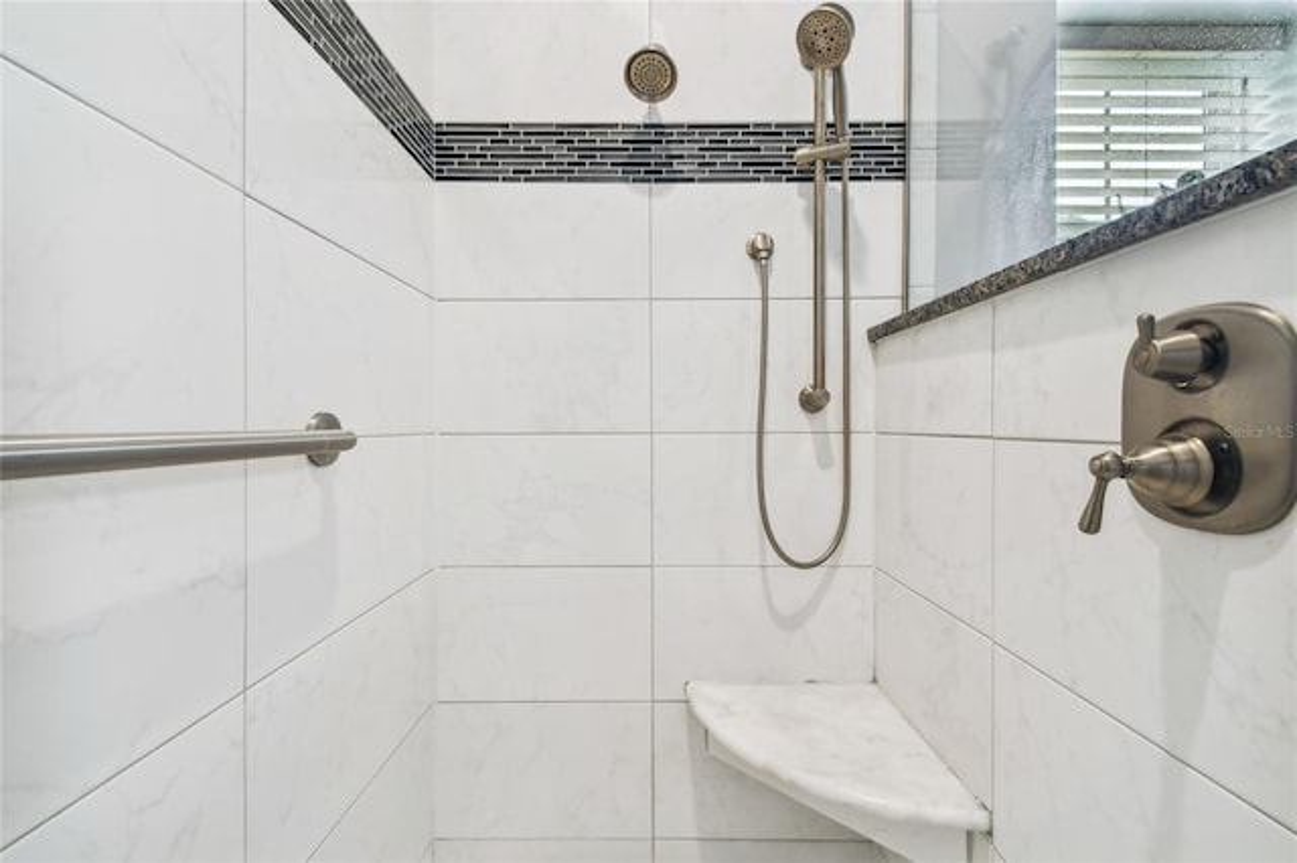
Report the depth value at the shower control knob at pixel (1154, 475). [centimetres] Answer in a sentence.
The shower control knob at pixel (1154, 475) appears at a camera distance of 71.1 cm.

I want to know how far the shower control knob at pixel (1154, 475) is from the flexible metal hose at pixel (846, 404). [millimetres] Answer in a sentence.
The vector from the shower control knob at pixel (1154, 475) to the flexible metal hose at pixel (846, 404) has a length of 885 mm.

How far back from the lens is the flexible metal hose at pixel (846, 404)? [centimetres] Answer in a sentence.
The flexible metal hose at pixel (846, 404) is at a depth of 158.8 cm.

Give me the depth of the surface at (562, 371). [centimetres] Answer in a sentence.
The surface at (562, 371) is at a depth of 162.2 cm.

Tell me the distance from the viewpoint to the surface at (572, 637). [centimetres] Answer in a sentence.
Seen from the camera, the surface at (572, 637) lies at a depth of 162.5 cm.

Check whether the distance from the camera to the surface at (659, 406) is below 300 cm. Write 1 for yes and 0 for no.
1

